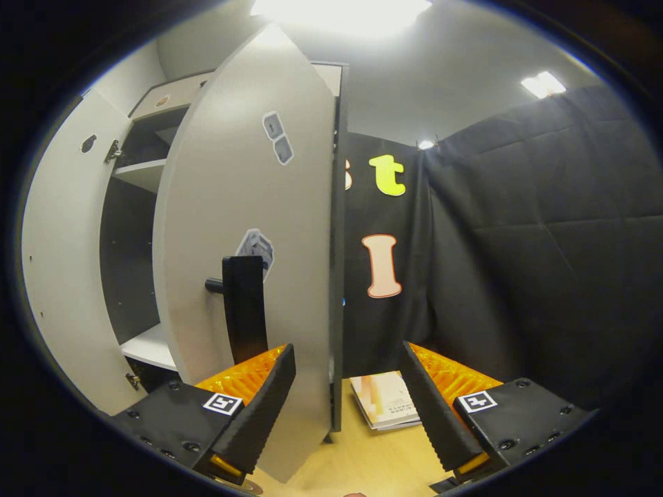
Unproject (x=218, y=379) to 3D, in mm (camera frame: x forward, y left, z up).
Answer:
(86, 62, -79)

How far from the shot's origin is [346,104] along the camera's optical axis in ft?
1.114

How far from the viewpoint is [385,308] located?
92.5 centimetres

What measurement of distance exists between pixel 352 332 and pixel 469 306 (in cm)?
53.4

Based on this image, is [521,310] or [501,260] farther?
[501,260]

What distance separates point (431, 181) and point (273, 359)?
4.071 ft

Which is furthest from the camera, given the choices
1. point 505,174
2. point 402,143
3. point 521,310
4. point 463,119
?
point 402,143

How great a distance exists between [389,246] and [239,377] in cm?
93.9

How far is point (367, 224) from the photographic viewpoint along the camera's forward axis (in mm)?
970

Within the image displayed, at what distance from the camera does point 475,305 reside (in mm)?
761

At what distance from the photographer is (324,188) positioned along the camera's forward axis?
1.018ft

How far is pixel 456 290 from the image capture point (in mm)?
870

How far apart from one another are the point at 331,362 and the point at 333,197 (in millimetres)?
312

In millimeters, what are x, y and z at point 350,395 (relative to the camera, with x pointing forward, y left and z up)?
(639, -63, -618)

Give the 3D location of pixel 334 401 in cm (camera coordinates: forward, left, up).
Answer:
(33.1, -0.1, -34.1)

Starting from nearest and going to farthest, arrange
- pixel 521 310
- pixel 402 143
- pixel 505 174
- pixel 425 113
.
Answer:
pixel 521 310 → pixel 505 174 → pixel 425 113 → pixel 402 143

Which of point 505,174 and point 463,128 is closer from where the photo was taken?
point 505,174

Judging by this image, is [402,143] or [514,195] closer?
[514,195]

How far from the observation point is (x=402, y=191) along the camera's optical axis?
108.5cm

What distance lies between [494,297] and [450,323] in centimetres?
26.7

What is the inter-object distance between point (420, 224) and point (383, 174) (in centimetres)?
35.7

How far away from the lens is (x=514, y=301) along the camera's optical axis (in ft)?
1.920

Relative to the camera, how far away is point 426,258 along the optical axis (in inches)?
40.91
